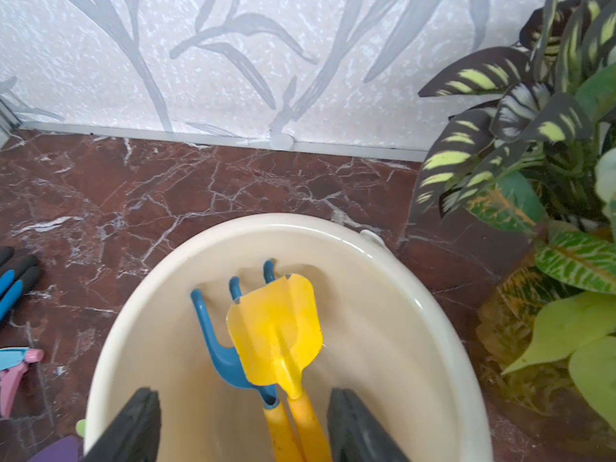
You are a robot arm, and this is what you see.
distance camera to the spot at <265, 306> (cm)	25.3
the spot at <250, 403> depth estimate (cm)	35.5
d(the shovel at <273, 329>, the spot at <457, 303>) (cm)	23.1
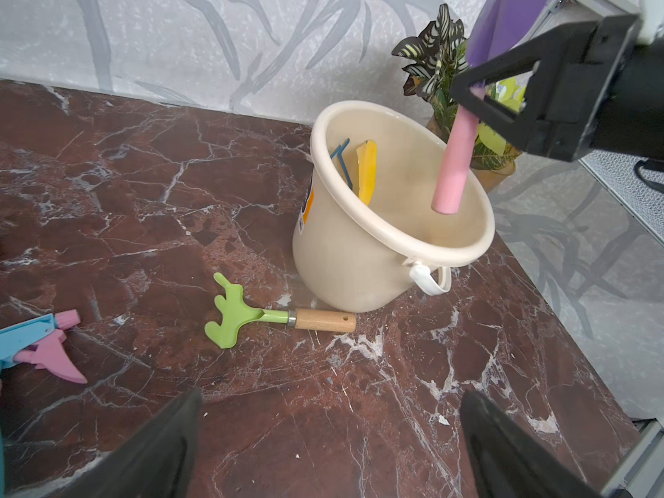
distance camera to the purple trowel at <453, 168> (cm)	25.5
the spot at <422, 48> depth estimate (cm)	42.5
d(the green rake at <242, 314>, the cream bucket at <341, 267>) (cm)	12.5
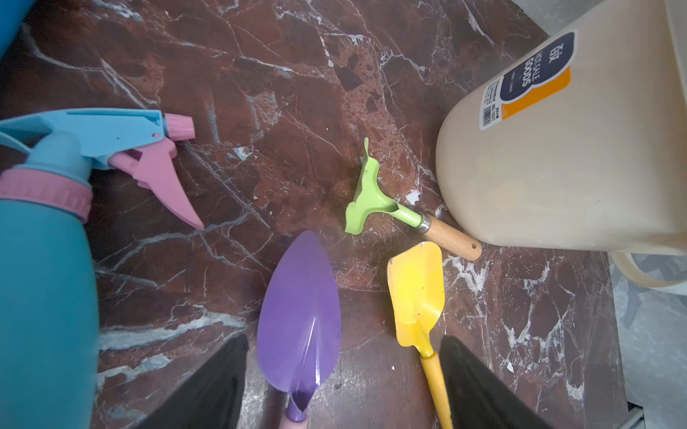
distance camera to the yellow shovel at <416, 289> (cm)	23.7
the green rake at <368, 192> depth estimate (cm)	21.8
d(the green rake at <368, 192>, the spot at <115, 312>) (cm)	18.7
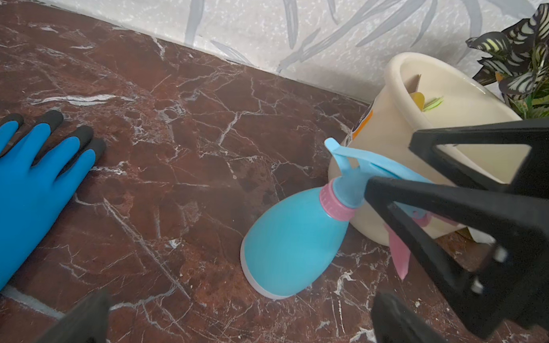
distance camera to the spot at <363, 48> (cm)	58.5
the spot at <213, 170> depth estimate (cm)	36.4
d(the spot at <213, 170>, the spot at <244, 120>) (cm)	11.7
